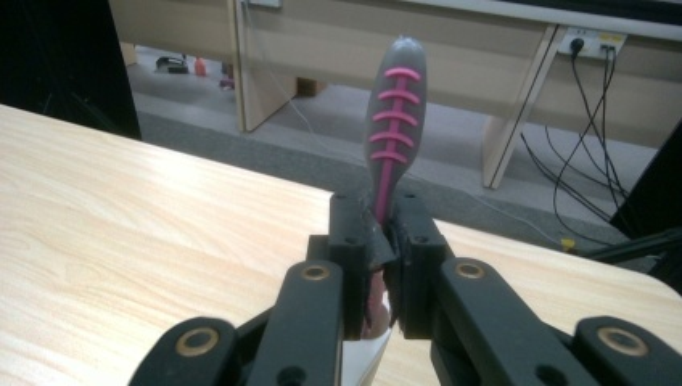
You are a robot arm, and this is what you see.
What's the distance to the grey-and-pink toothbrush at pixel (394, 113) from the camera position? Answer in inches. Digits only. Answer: 3.5
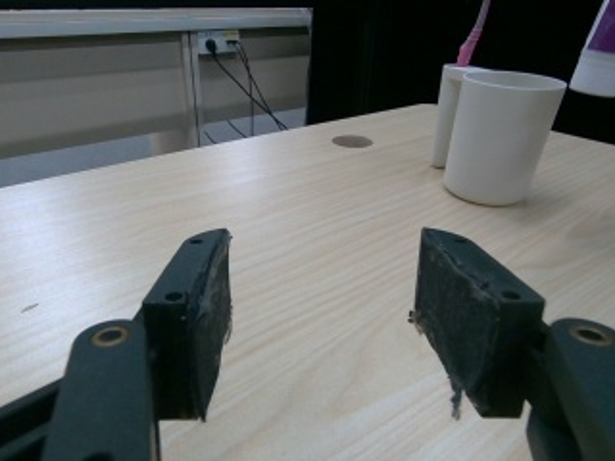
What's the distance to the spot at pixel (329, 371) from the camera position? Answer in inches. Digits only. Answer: 7.8
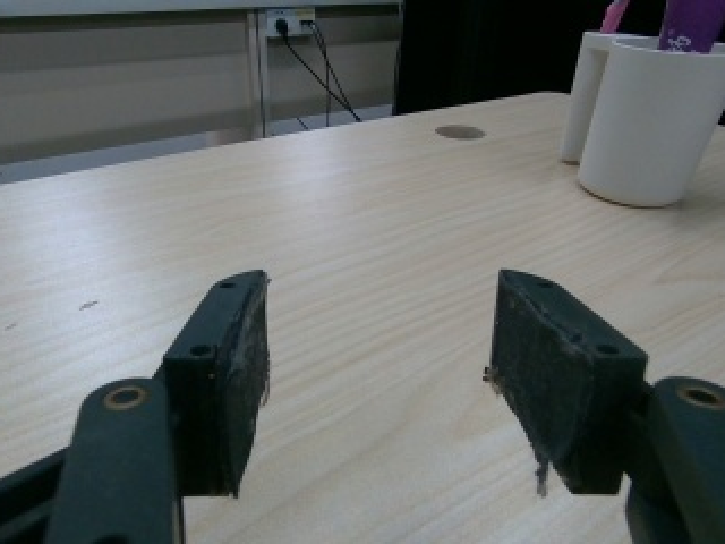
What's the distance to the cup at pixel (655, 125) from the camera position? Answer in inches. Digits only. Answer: 12.2
